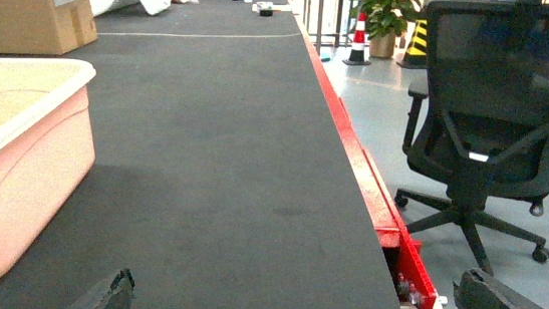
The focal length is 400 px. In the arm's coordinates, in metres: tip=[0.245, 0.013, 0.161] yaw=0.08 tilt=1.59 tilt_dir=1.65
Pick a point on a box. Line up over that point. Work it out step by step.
Box: at (0, 181)
Spot straight below the gripper: below the image
Gap right in the image ≈ -0.243 m
Gap up in the image ≈ 0.236 m
Image right, in the arm's axes = (cos(yaw), sin(yaw)) = (cos(0.08), sin(0.08)) = (0.997, 0.080)
Image up, in the arm's axes = (-sin(yaw), cos(yaw)) = (-0.080, 0.997)
Move = gap right * image right + gap up * image up = -0.243 * (0.997, 0.080) + 0.236 * (-0.080, 0.997) = (-0.261, 0.216) m
Target = tip + move = (0.245, 0.013) + (-0.261, 0.216) = (-0.016, 0.229) m
Length of the move = sqrt((-0.261)^2 + 0.216^2) = 0.339 m
Lined up already (within 0.02 m)? 0.339 >= 0.02, so no
